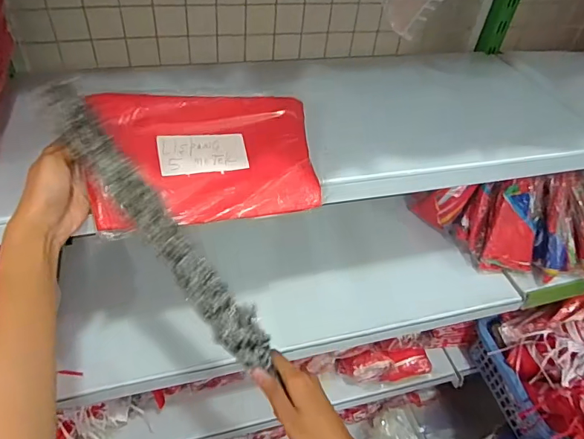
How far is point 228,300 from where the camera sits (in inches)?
17.52

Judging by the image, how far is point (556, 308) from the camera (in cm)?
101.6

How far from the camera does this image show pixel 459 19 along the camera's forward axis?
870 millimetres

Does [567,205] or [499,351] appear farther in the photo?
[499,351]

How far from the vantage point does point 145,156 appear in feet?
1.557

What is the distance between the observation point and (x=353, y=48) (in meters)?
0.828

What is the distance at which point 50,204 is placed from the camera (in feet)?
1.327

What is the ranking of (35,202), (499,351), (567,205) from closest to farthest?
(35,202)
(567,205)
(499,351)

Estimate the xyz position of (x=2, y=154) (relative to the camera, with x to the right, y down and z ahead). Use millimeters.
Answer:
(-342, -77, 519)

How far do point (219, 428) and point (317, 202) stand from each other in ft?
2.402

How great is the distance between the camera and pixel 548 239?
34.37 inches

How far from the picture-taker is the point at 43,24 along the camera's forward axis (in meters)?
0.664

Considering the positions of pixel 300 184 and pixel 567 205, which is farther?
pixel 567 205

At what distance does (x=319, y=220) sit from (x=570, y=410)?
58.2 centimetres

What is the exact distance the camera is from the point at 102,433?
89.8 cm

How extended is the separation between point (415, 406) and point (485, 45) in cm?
104.3

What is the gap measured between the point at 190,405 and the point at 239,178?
68.9 centimetres

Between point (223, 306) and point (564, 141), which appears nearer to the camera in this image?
point (223, 306)

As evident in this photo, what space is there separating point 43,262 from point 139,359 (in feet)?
1.332

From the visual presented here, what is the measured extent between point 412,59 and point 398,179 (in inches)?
16.87

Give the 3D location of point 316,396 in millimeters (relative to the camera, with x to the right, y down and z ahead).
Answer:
(24, 179, 445)

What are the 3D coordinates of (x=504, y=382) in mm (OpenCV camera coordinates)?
(485, 373, 1006)

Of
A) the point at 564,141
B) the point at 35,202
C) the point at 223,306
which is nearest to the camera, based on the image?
the point at 35,202
